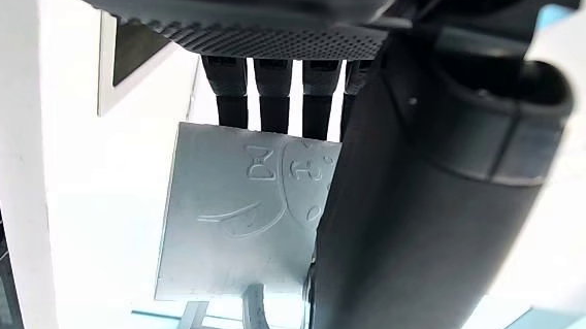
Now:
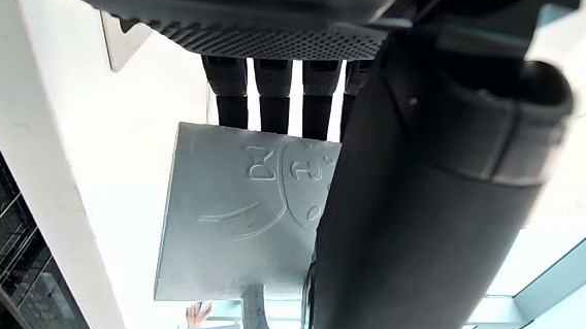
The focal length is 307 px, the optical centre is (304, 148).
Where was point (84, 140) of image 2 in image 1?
[63, 171]
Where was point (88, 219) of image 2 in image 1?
[50, 234]
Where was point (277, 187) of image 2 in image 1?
moved
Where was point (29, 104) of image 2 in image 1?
[29, 143]
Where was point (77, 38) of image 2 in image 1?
[77, 98]
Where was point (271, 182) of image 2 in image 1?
moved
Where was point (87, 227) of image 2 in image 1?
[47, 241]
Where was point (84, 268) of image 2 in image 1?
[35, 277]
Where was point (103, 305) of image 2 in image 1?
[44, 314]
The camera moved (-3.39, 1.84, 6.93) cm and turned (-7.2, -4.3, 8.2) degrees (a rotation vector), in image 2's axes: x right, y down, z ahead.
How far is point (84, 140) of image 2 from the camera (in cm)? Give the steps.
In image 1: (63, 171)
Lens distortion: small
Without the rotation = (63, 171) rotated by (7.2, 4.3, -8.2) degrees = (102, 163)
Shift in y = 163 - 140 = 23 px
Pixels from centre = 163 - 148 = 15 px
Depth = (focal length · move down - pixels from centre · move ahead) / shift = (307 · 1.84 - 15 · 6.93) / 23 = (564.88 - 103.95) / 23 = 460.93 / 23 = 20.0 cm
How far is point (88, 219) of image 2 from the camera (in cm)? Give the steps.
In image 1: (50, 234)
Lens distortion: small
Without the rotation = (50, 234) rotated by (7.2, 4.3, -8.2) degrees = (104, 221)
Shift in x = 104 - 88 = 16 px
Pixels from centre = 104 - 304 = -200 px
Depth = (focal length · move right - pixels from centre · move ahead) / shift = (307 · (-3.39) - (-200) · 6.93) / 16 = (-1040.73 - (-1386)) / 16 = 345.27 / 16 = 21.6 cm
